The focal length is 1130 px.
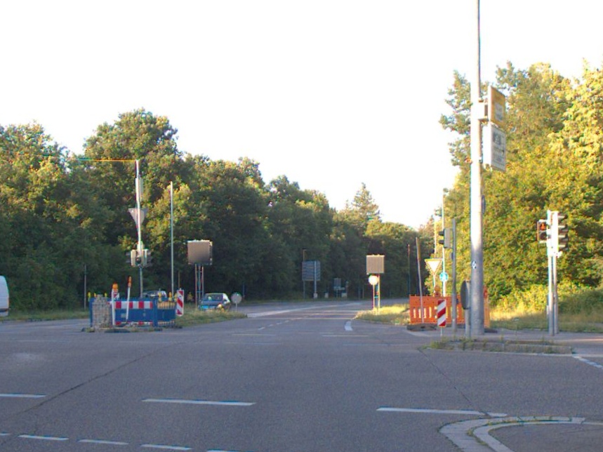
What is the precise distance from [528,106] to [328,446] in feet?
228

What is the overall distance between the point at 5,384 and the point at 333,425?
6.86m

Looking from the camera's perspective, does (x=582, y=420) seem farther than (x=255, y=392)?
No

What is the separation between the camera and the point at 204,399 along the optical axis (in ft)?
46.9

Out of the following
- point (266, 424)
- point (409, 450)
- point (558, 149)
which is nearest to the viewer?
point (409, 450)

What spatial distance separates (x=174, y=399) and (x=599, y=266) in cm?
4528

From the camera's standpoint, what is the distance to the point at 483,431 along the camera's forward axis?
11.2 m

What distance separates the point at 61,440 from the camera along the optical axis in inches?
423

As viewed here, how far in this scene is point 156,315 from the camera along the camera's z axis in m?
42.8

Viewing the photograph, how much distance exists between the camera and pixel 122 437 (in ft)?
35.6

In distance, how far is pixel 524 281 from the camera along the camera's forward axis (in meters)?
60.8

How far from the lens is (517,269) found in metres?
60.0

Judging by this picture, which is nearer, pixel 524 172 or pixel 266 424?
pixel 266 424

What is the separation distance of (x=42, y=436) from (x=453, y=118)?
233 feet

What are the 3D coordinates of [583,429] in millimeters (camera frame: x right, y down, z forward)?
(2879, 1973, 11471)

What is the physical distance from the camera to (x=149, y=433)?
1130 cm

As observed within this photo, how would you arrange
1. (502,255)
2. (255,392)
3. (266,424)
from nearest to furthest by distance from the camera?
(266,424) < (255,392) < (502,255)

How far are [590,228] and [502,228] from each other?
21.2 feet

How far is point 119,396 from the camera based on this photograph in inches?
580

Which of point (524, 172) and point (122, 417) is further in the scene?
point (524, 172)

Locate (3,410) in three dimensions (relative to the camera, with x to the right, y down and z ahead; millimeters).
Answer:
(-3512, 2067, 13287)

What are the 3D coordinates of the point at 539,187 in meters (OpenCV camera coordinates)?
(13.03, -2.02, 62.08)

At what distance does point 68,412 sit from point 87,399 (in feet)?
4.61
